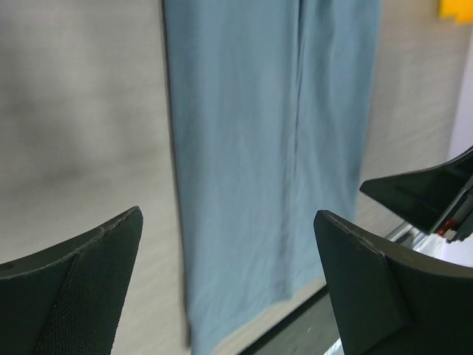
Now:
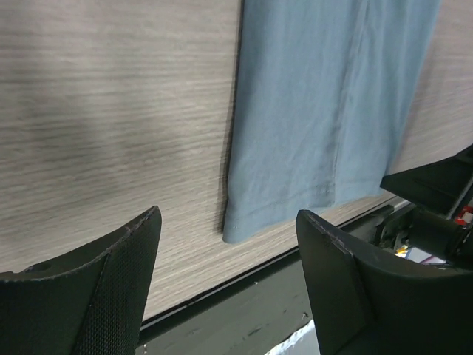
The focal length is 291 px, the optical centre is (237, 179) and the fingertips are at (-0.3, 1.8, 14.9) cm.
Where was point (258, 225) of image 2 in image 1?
[222, 335]
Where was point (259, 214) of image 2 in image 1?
[221, 327]
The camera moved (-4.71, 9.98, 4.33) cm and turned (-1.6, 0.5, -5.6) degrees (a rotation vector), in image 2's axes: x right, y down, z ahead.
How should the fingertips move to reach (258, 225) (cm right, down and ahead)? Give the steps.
Match in image 1: (222, 335)
Lens distortion: small
With the camera's turn undone = (222, 335) rotated by (1.6, -0.5, 5.6) degrees = (205, 323)
Shift in y = 323 − 225 = 98 px
Pixels from centre = 323 − 179 = 144 px
Depth = (focal length × move down − pixels from centre × move ahead) ÷ shift = (291 × 9.98 − 144 × 4.33) ÷ 98 = (2904.18 − 623.52) ÷ 98 = 2280.66 ÷ 98 = 23.3 cm
Right of the camera = (x − centre x) × depth ÷ focal length = (258 − 237) × 23.3 ÷ 291 = 1.7 cm
Down from the camera = (y − centre y) × depth ÷ focal length = (225 − 179) × 23.3 ÷ 291 = 3.7 cm
Offset = (right, down, depth) − fingertips = (1.7, 3.7, 23.3) − (-0.3, 1.8, 14.9) = (2.0, 1.9, 8.4) cm
If I closed now, would that point be between the fingertips? no
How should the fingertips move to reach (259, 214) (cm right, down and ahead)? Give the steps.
Match in image 1: (221, 327)
Lens distortion: small
With the camera's turn undone = (221, 327) rotated by (1.6, -0.5, 5.6) degrees = (205, 315)
Shift in y = 315 − 214 = 101 px
Pixels from centre = 315 − 179 = 136 px
Depth = (focal length × move down − pixels from centre × move ahead) ÷ shift = (291 × 9.98 − 136 × 4.33) ÷ 101 = (2904.18 − 588.88) ÷ 101 = 2315.3 ÷ 101 = 22.9 cm
Right of the camera = (x − centre x) × depth ÷ focal length = (259 − 237) × 22.9 ÷ 291 = 1.7 cm
Down from the camera = (y − centre y) × depth ÷ focal length = (214 − 179) × 22.9 ÷ 291 = 2.8 cm
Offset = (right, down, depth) − fingertips = (1.7, 2.8, 22.9) − (-0.3, 1.8, 14.9) = (2.0, 1.0, 8.0) cm
If I closed now, would that point be between the fingertips? no
